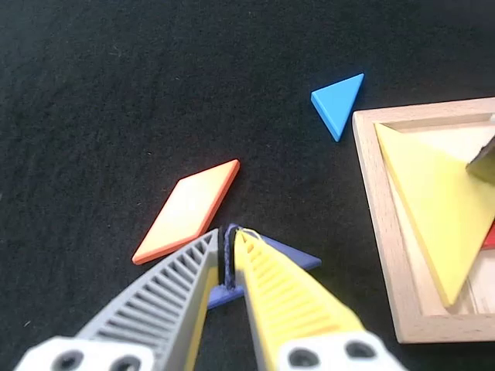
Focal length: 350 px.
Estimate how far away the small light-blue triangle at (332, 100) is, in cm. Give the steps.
Real size ≈ 2.5 cm
Edge pixels: (311, 93), (352, 108)
Size in pixels = √((352 - 311)² + (108 - 93)²) = 44 px
Distance = focal length × real size / size in pixels = 350 × 2.5 / 44 = 19.9 cm
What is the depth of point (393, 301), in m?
0.15
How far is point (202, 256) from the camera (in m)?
0.11
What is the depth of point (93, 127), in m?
0.23
